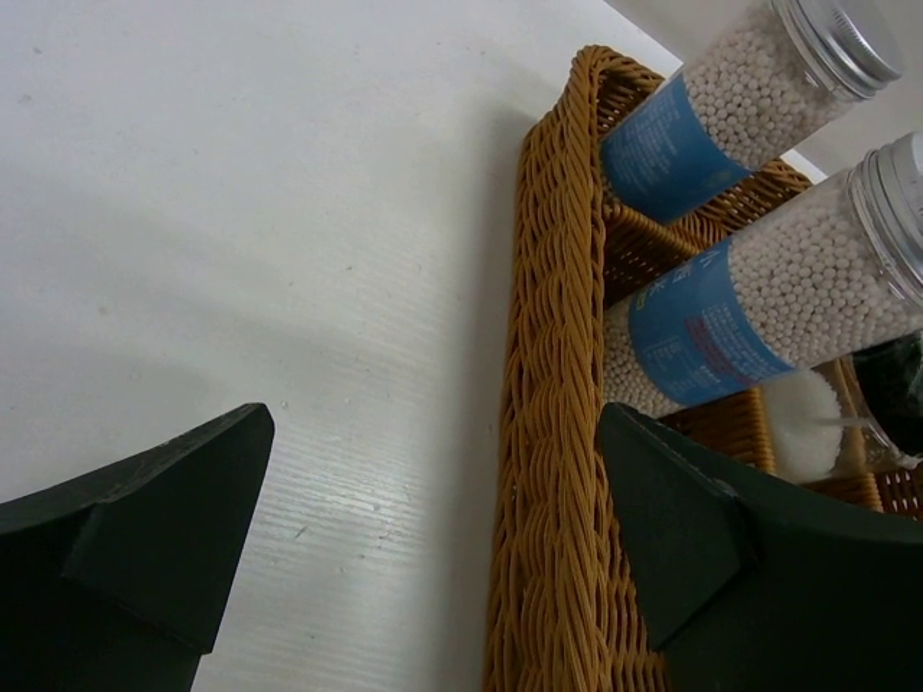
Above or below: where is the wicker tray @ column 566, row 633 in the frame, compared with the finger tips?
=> below
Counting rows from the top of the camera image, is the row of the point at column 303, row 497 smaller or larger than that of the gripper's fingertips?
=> larger
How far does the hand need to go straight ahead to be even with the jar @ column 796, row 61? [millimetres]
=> 134 mm
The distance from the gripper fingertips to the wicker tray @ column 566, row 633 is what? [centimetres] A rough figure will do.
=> 8 cm
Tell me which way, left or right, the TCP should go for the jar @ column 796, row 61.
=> right
